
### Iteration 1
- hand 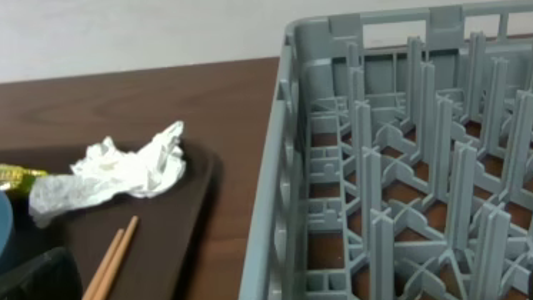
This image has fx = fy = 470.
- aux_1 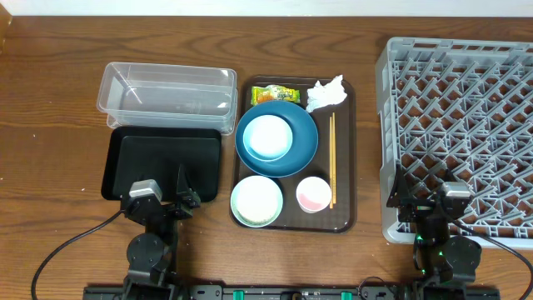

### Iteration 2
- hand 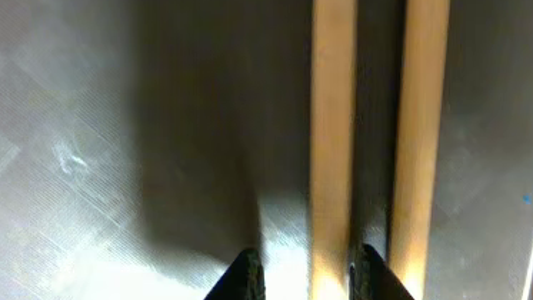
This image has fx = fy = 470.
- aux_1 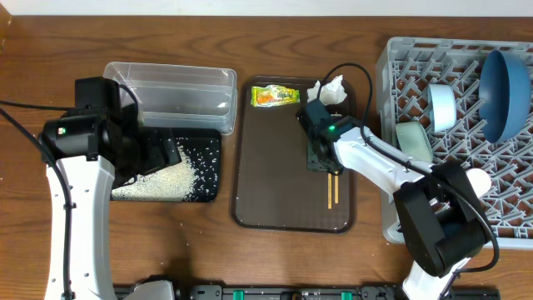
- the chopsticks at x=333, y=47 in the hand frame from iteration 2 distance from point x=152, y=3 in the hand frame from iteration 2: 4 cm.
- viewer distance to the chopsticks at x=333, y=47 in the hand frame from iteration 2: 9 cm.
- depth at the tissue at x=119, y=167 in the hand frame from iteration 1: 40 cm.
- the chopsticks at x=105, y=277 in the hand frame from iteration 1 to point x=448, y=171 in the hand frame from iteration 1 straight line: 25 cm.
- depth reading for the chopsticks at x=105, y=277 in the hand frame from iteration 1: 33 cm.
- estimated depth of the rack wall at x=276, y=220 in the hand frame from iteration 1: 23 cm.
